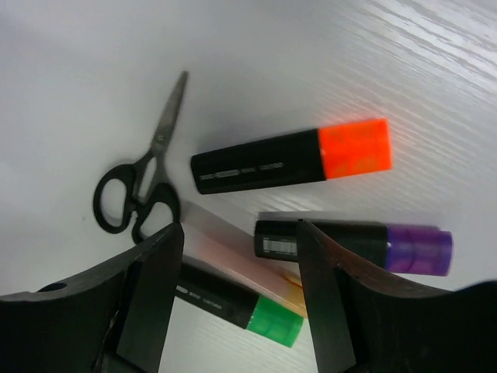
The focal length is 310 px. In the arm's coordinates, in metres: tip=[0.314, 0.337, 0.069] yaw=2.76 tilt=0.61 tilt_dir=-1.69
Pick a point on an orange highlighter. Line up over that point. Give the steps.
Orange highlighter: at (331, 151)
Where the gripper would land: (253, 201)
Error right in the picture ~ 0.042 m
Error up in the picture ~ 0.034 m
Picture right, in the arm's axes = (cos(yaw), sin(yaw)) = (cos(2.76), sin(2.76)) = (-0.928, 0.372)
Picture up, in the arm's axes = (-sin(yaw), cos(yaw)) = (-0.372, -0.928)
Move = error right * picture right + error up * picture up = 0.042 * (-0.928, 0.372) + 0.034 * (-0.372, -0.928) = (-0.052, -0.016) m
New position = tip + move = (0.314, 0.337) + (-0.052, -0.016) = (0.262, 0.321) m
Distance to move = sqrt((-0.052)**2 + (-0.016)**2) = 0.054 m
Lined up before the move (within 0.02 m)? 0.054 >= 0.02, so no
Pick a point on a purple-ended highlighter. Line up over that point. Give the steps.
Purple-ended highlighter: at (402, 249)
Where the gripper would land: (253, 201)
Error right in the picture ~ 0.083 m
Error up in the picture ~ -0.018 m
Picture right, in the arm's axes = (cos(yaw), sin(yaw)) = (cos(2.76), sin(2.76)) = (-0.928, 0.372)
Picture up, in the arm's axes = (-sin(yaw), cos(yaw)) = (-0.372, -0.928)
Move = error right * picture right + error up * picture up = 0.083 * (-0.928, 0.372) + (-0.018) * (-0.372, -0.928) = (-0.070, 0.048) m
New position = tip + move = (0.314, 0.337) + (-0.070, 0.048) = (0.244, 0.385) m
Distance to move = sqrt((-0.070)**2 + 0.048**2) = 0.085 m
Lined up before the move (within 0.02 m)? 0.085 >= 0.02, so no
